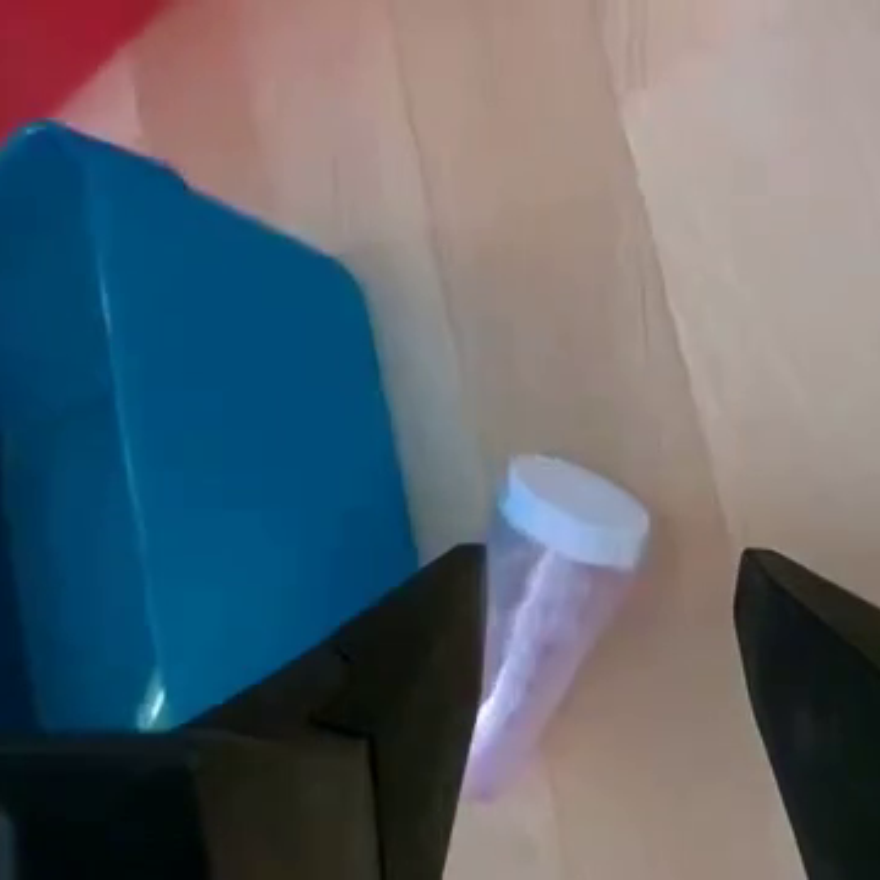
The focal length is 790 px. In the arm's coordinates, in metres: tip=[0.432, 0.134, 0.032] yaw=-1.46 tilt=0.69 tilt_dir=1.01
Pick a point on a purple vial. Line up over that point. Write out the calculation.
Purple vial: pixel (541, 622)
Spot straight below the gripper: (704, 568)
Gap right in the image ~ -0.021 m
Gap up in the image ~ -0.009 m
Image right, in the arm's axes = (cos(yaw), sin(yaw)) = (cos(-1.46), sin(-1.46)) = (0.111, -0.994)
Image up, in the arm's axes = (-sin(yaw), cos(yaw)) = (0.994, 0.111)
Move = gap right * image right + gap up * image up = -0.021 * (0.111, -0.994) + (-0.009) * (0.994, 0.111) = (-0.011, 0.020) m
Target = tip + move = (0.432, 0.134) + (-0.011, 0.020) = (0.421, 0.154) m
Distance to move = sqrt((-0.011)**2 + 0.020**2) = 0.023 m
Lined up before moving (within 0.02 m)? 0.023 >= 0.02, so no
